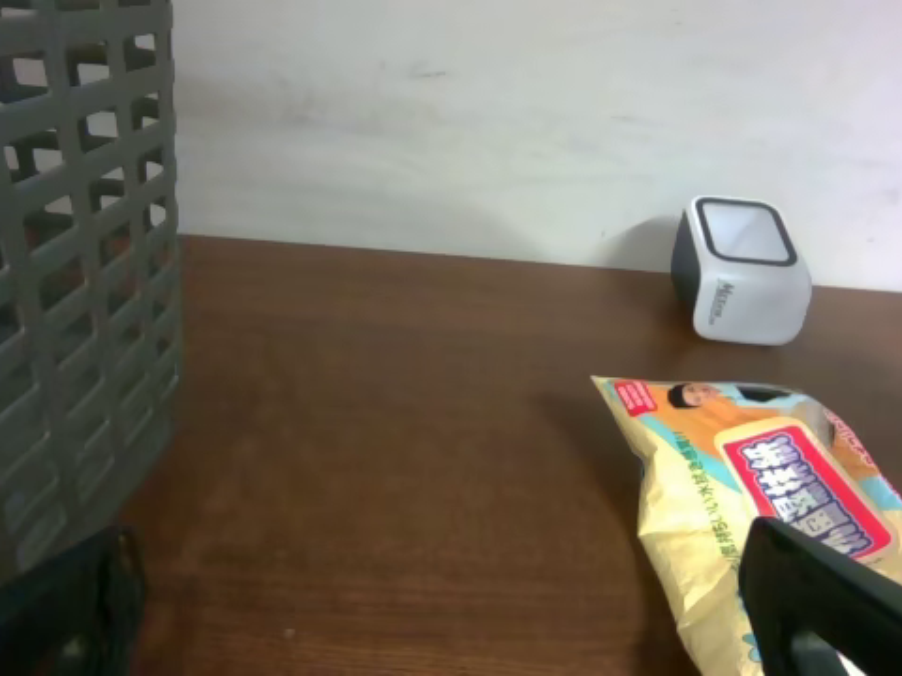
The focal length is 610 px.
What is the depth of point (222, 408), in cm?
39.5
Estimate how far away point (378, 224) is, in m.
0.63
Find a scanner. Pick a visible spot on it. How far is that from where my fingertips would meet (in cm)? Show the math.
Where the fingertips would meet: pixel (441, 555), depth ≈ 9.5 cm
Scanner: pixel (745, 273), depth ≈ 48.7 cm
Forward = object depth - fingertip depth = 48.7 - 9.5 = 39.2 cm
Right of the fingertips ≈ 23.9 cm
Down from the fingertips ≈ -8.7 cm
Distance = √(forward² + right² + down²) = √(39.2² + 23.9² + (-8.7)²) = 46.7 cm
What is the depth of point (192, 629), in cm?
26.3
